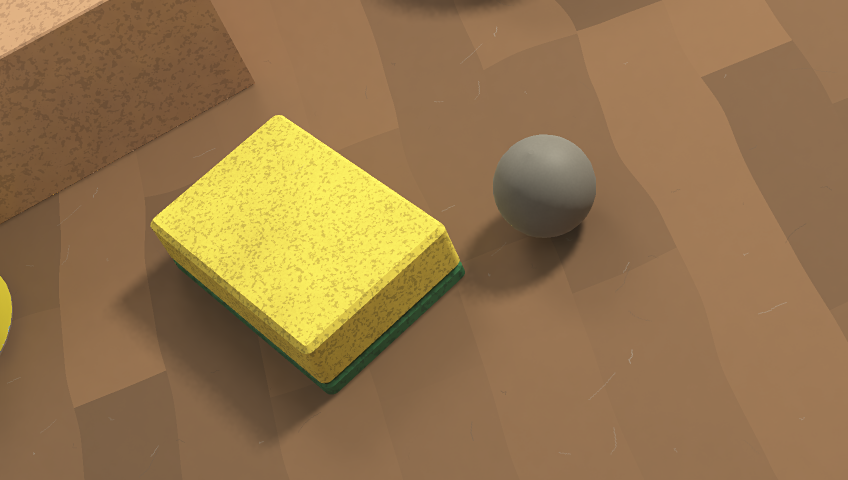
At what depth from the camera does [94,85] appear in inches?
25.32

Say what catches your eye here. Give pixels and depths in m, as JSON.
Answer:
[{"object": "ball", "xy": [544, 186], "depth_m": 0.545}]

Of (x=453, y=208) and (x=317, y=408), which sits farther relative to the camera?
(x=453, y=208)

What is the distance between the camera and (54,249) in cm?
64.8

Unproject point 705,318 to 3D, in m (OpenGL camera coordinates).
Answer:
(0.092, -0.026, -0.529)

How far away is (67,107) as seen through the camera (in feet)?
2.11

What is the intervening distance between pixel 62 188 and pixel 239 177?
10.6 cm

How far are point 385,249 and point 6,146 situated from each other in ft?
0.60

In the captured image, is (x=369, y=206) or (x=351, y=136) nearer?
(x=369, y=206)

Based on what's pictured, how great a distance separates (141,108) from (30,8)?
2.35 inches

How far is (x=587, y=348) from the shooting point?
1.759 ft

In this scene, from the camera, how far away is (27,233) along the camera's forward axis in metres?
0.66

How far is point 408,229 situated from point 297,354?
0.06 m

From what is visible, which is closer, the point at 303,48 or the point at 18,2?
the point at 18,2

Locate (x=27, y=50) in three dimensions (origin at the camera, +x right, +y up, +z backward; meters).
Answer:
(-0.152, 0.073, -0.621)

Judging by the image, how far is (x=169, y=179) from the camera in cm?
65.3

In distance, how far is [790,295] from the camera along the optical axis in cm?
52.5

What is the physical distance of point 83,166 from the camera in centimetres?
66.6
